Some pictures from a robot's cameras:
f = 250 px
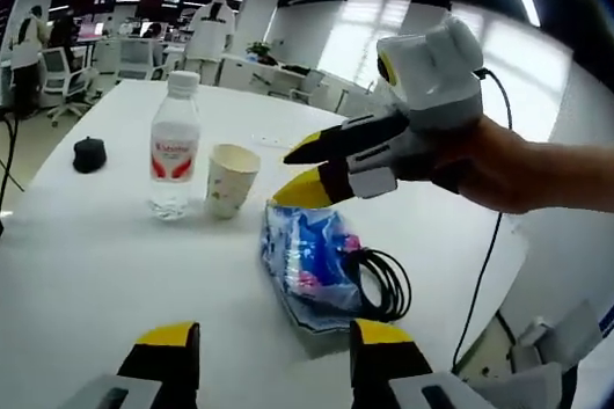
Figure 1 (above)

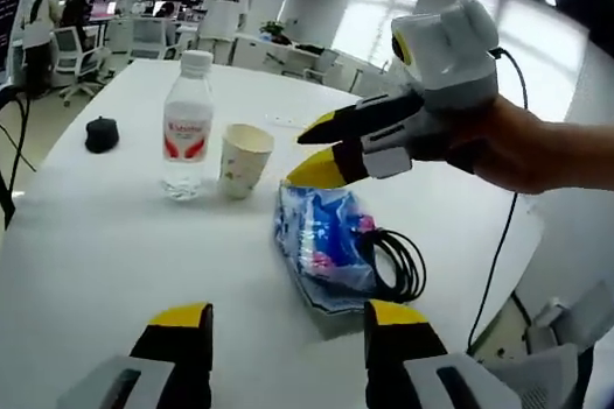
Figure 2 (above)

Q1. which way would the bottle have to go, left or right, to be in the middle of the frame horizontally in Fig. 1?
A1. Right.

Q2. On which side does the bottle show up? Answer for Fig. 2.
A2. Left.

